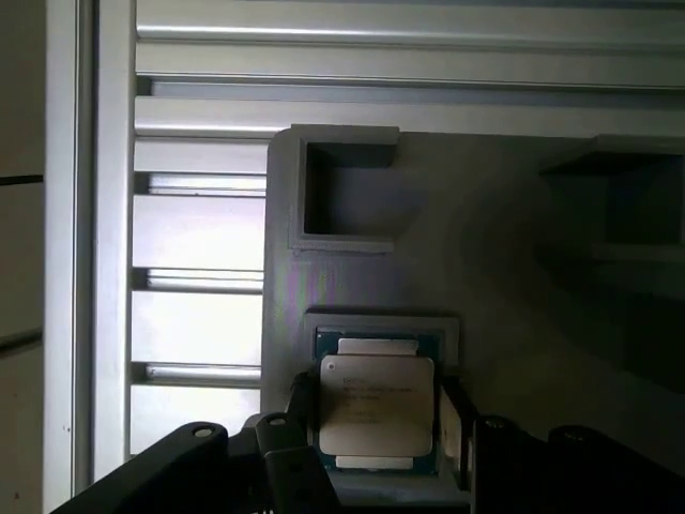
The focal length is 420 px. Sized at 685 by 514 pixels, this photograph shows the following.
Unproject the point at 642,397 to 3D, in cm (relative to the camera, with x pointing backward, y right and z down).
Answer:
(-16.9, 12.1, 5.5)

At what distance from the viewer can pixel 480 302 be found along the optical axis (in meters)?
0.167

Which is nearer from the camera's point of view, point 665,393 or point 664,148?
point 664,148

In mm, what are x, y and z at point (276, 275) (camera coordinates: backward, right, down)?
(-167, -26, 5)

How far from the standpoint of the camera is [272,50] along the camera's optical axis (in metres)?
0.171

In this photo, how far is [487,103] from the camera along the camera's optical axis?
0.563ft

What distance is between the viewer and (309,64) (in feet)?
0.562

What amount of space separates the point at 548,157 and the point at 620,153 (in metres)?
0.032

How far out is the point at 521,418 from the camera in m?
0.171

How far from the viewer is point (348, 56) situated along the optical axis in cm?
17.1

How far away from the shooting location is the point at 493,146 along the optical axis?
0.167m

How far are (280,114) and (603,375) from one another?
167 mm

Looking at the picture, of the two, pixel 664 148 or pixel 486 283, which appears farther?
pixel 486 283

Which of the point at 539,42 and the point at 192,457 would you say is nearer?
the point at 192,457

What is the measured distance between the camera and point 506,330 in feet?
0.550

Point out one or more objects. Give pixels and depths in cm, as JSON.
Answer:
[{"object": "grey fixture plate", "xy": [503, 269], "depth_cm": 16.7}, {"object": "cpu", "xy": [378, 413], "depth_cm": 15.6}]

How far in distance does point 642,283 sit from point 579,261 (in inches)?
1.07

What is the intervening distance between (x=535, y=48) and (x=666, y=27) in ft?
0.173
